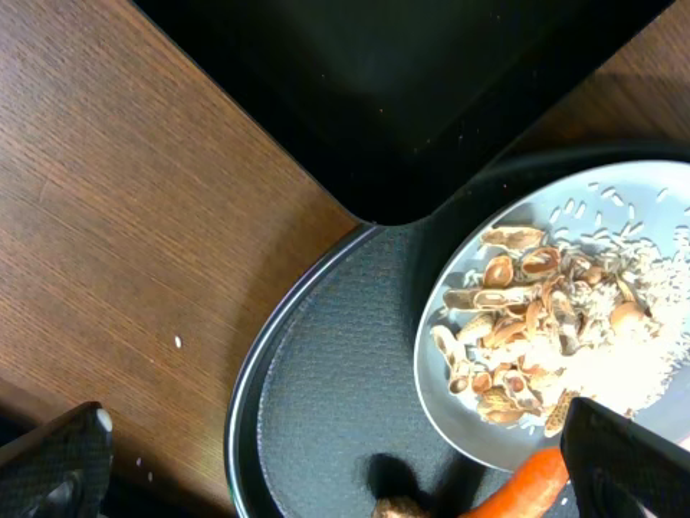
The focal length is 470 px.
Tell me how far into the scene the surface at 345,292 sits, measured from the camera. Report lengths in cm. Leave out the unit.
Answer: 23.6
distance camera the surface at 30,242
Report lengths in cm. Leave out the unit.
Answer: 21.8
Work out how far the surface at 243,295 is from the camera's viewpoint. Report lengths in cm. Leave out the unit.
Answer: 23.7
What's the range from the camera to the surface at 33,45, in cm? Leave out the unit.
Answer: 18.5
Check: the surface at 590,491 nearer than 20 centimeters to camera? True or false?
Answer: True
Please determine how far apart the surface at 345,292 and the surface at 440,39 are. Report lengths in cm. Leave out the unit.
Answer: 12.2
